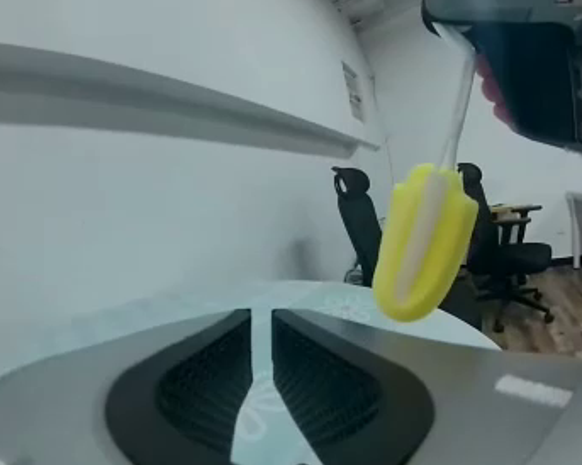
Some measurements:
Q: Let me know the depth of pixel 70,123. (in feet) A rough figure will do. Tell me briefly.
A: 2 feet from the camera.
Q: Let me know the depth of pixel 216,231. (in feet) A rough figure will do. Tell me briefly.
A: 4 feet from the camera.
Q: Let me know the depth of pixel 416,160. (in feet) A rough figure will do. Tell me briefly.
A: 9 feet from the camera.
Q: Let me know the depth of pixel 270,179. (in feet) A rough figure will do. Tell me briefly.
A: 5 feet from the camera.
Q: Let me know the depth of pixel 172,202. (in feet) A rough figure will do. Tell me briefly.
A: 3 feet from the camera.
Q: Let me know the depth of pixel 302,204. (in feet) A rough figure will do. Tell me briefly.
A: 6 feet from the camera.
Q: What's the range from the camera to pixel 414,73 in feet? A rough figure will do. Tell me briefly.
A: 8 feet from the camera.
